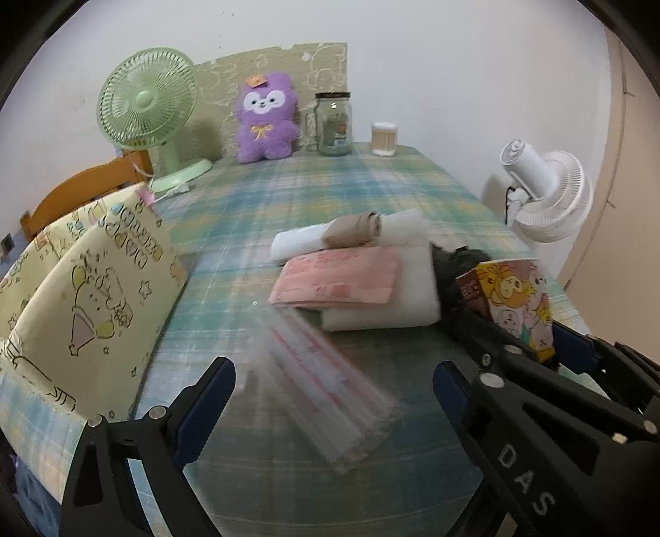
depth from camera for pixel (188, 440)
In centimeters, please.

It's roughly 6.1 cm from the lens.

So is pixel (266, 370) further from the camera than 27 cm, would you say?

nope

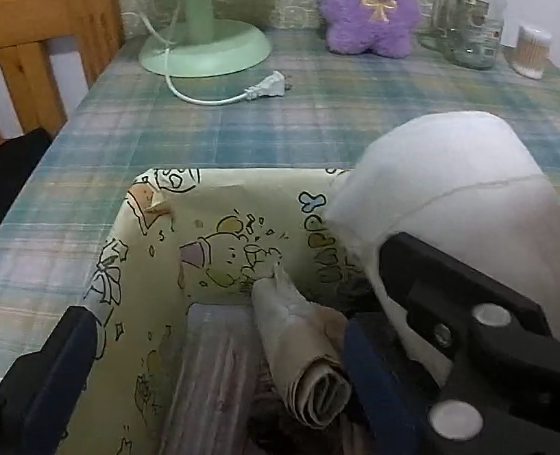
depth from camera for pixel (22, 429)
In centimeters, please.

It's roughly 6.0 cm from the lens.

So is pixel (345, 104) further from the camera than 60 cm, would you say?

nope

